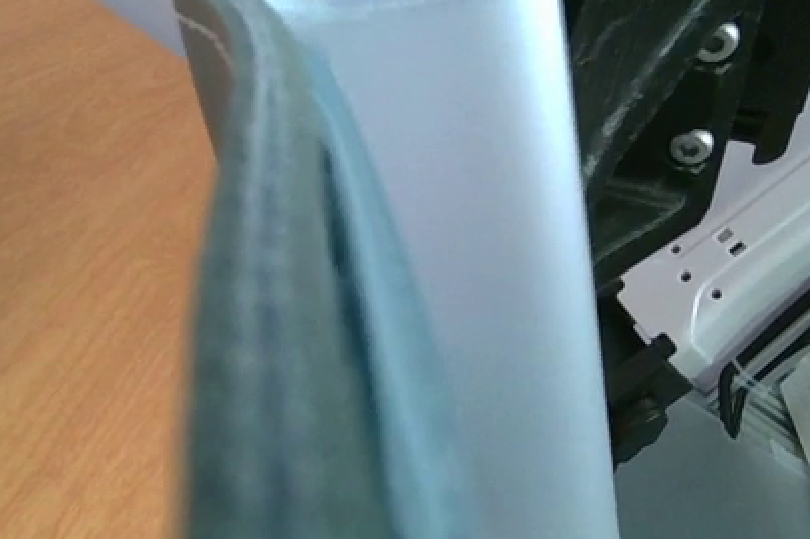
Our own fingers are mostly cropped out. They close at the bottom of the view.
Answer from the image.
Which way should you move, and how far in each direction, so you point directly at the holder at (312, 433) in m? Just the number. Use signs: + is right and down.
[-0.005, -0.025]

